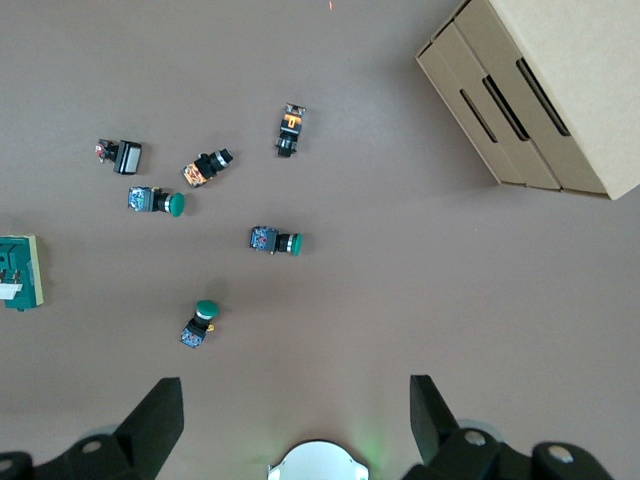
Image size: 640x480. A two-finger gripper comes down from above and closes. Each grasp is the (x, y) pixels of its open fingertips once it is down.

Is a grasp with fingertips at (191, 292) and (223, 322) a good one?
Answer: Yes

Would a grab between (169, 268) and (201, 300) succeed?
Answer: No

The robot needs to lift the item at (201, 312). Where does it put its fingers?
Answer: [[182, 308], [227, 327]]

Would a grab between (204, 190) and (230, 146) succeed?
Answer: Yes

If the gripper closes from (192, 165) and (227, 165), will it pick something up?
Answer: No

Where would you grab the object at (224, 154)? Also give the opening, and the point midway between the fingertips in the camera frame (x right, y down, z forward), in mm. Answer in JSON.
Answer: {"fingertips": [[198, 150], [221, 180]], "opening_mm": 56, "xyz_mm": [-177, -120, 610]}

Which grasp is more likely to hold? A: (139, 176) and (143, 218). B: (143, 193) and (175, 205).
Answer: A

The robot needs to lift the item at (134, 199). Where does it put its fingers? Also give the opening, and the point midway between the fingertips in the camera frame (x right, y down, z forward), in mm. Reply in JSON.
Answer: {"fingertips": [[158, 215], [160, 182]], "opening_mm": 55, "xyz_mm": [-262, -68, 620]}

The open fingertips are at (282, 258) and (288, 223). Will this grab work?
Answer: Yes

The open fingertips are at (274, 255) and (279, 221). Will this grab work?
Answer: Yes

